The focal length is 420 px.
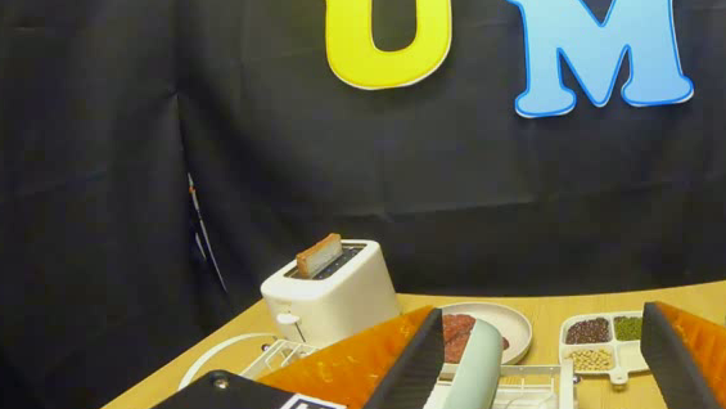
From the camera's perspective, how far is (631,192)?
67.8 cm

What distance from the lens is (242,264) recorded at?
3.567 ft

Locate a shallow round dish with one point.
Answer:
(485, 336)

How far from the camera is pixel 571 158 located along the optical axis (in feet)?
2.327

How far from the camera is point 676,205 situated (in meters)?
0.646

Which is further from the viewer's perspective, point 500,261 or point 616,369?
point 500,261

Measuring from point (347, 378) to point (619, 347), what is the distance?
1.678 feet

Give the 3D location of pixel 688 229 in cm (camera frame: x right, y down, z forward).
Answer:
(62.2, 7.9, 64.7)

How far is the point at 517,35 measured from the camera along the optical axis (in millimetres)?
692

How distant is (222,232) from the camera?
3.560ft

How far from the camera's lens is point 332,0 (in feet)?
2.737

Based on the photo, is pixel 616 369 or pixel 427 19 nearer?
pixel 616 369

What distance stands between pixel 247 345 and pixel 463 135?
61.0cm

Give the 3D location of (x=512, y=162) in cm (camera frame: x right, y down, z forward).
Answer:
(28.1, -9.0, 75.6)

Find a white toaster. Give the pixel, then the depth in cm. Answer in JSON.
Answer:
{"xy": [330, 291], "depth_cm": 55.2}

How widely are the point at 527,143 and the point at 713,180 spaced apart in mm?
392

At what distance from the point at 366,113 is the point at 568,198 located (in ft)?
1.475

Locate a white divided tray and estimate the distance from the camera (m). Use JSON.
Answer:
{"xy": [602, 344], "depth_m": 0.486}

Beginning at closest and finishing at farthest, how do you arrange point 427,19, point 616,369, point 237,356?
point 616,369 < point 237,356 < point 427,19

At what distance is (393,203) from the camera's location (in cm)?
87.3
